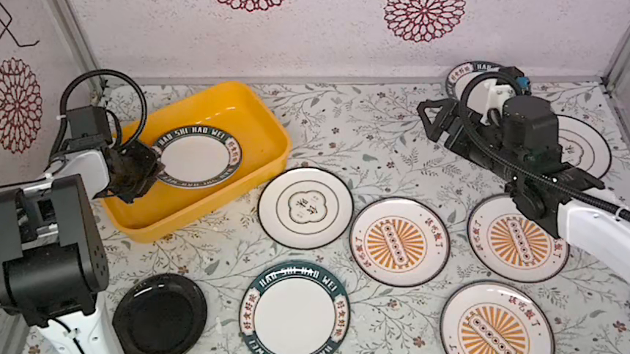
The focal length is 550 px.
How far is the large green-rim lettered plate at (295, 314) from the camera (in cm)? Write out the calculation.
Edges: (256, 275), (334, 353)
Real size ≈ 18.0 cm
Size in the image = √((334 - 256)² + (353 - 275)²) = 110 px
Depth = focal length · real size / size in the image = 550 · 18.0 / 110 = 90.0 cm
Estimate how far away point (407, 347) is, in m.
0.864
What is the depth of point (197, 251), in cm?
97.1
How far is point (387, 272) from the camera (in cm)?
93.8
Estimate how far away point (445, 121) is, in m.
0.768
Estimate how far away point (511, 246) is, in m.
0.972
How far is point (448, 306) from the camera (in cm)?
89.5
